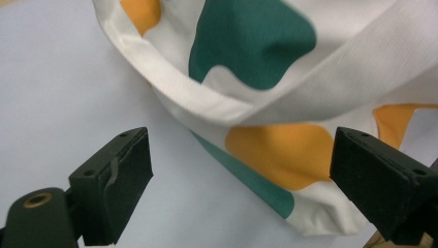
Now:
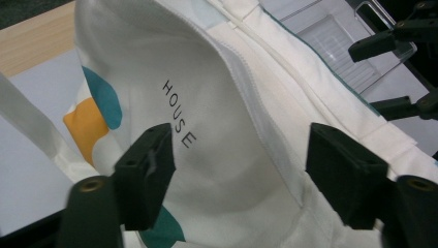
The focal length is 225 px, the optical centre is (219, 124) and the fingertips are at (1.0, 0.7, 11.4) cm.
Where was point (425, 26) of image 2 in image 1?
out of view
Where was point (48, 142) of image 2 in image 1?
[99, 5]
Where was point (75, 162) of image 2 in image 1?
[128, 35]
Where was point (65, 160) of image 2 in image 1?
[116, 31]
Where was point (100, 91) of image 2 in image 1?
out of view
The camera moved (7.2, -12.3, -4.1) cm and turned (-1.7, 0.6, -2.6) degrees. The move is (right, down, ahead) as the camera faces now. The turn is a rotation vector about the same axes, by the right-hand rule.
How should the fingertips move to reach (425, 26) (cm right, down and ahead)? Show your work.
Match in image 1: out of view, so can't triangulate
Estimated depth ≈ 21.5 cm
Right of the camera = (x − centre x) × depth / focal length = (425 − 219) × 21.5 / 225 = 19.7 cm
Down from the camera = (y − centre y) × depth / focal length = (26 − 124) × 21.5 / 225 = -9.4 cm
Offset = (right, down, depth) − fingertips = (19.7, -9.4, 21.5) − (1.0, 0.7, 11.4) = (18.7, -10.1, 10.1) cm
Would the fingertips close on that exact spot? no
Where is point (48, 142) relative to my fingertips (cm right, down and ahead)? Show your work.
Match in image 1: (99, 5)
Lens distortion: small
Corrected for the turn = (99, 5) rotated by (1.7, -0.6, 2.6) degrees = (100, -10)
Parallax in y = -10 − 142 = -152 px
Pixels from centre = -10 − 124 = -134 px
Depth = (focal length × move down − pixels from centre × move ahead) / parallax = (225 × (-12.3) − (-134) × (-4.1)) / (-152) = (-2767.5 − 549.4) / (-152) = -3316.9 / (-152) = 21.8 cm
Right of the camera ≈ -16.8 cm
Down from the camera ≈ 1.7 cm
Offset = (right, down, depth) − fingertips = (-16.8, 1.7, 21.8) − (1.0, 0.7, 11.4) = (-17.8, 1.0, 10.4) cm
Would the fingertips close on that exact spot? no
